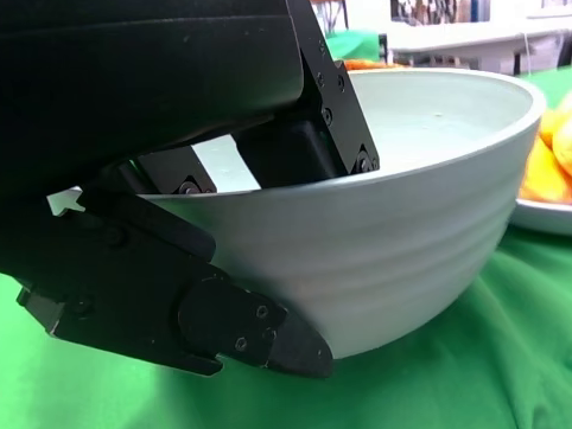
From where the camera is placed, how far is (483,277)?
0.736 ft

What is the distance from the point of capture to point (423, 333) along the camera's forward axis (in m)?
0.197

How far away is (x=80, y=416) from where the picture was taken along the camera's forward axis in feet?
0.616

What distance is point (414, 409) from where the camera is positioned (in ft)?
0.530

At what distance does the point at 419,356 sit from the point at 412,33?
4.379 feet

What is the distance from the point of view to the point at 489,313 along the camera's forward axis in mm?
197

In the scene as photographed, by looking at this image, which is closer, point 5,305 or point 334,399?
point 334,399

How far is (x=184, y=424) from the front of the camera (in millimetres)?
175

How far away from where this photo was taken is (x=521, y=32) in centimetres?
113.1

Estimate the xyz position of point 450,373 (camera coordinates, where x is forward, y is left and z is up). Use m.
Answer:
(0.173, -0.063, -0.061)

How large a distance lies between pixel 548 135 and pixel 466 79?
115 millimetres

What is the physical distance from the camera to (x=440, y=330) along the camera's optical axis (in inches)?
7.73

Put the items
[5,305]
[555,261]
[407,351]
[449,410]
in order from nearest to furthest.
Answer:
[449,410]
[407,351]
[555,261]
[5,305]

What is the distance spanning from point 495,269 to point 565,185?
82 mm

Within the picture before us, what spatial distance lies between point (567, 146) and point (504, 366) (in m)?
0.158

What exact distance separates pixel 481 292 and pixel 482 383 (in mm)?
55

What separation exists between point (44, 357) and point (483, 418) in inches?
7.81

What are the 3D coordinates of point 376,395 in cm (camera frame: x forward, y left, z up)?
(17.1, -3.4, -6.8)

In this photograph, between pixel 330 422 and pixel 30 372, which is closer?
pixel 330 422

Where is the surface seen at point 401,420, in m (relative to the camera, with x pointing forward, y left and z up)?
(0.158, -0.041, -0.072)

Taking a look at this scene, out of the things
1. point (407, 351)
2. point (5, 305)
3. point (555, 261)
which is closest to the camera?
point (407, 351)

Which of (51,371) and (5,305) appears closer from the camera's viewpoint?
(51,371)

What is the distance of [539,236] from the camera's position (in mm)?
255
